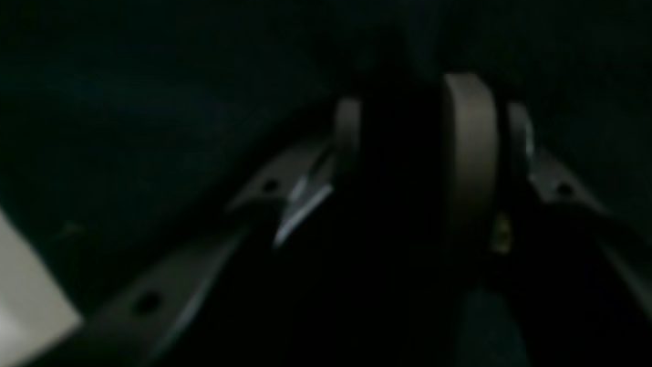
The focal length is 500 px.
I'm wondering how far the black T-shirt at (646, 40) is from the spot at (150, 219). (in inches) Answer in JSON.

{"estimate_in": 5.1}

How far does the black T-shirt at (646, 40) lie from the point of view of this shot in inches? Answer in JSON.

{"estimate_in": 4.5}

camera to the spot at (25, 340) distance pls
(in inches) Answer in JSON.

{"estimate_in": 5.3}

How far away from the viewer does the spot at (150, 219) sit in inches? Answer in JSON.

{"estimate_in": 4.7}

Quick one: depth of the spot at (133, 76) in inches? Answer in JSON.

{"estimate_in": 4.7}

